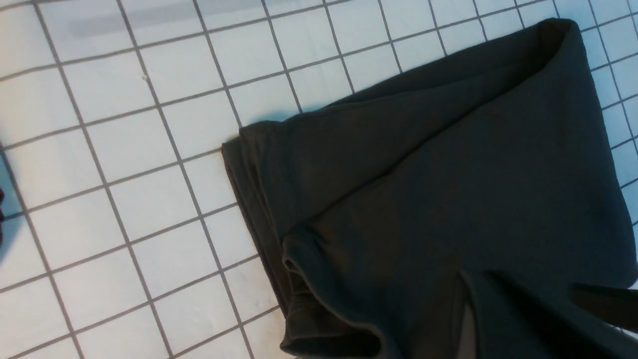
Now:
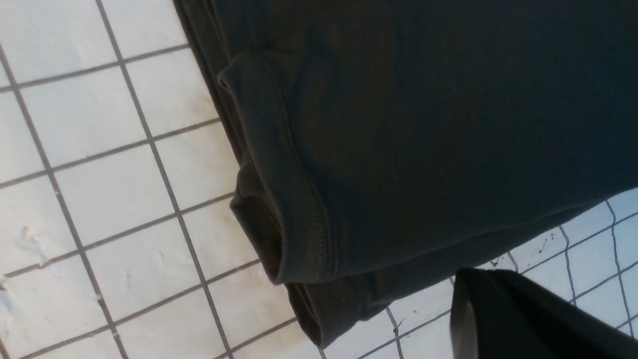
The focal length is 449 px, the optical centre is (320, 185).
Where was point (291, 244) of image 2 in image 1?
out of view
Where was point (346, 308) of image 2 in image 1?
out of view
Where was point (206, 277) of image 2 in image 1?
out of view
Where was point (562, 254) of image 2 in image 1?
out of view
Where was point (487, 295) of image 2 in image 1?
on the gripper
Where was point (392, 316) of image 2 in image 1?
out of view
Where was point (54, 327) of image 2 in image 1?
out of view
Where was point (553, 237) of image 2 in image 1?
out of view
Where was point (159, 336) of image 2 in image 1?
out of view
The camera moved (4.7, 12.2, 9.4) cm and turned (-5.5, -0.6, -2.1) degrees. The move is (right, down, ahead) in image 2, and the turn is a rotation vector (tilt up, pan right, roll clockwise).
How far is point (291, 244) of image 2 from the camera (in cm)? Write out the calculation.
Match in image 1: out of view, so can't triangulate
Depth by eye ≈ 19.2 cm
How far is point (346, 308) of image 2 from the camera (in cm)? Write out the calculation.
Match in image 1: out of view, so can't triangulate
Depth by eye ≈ 21.3 cm
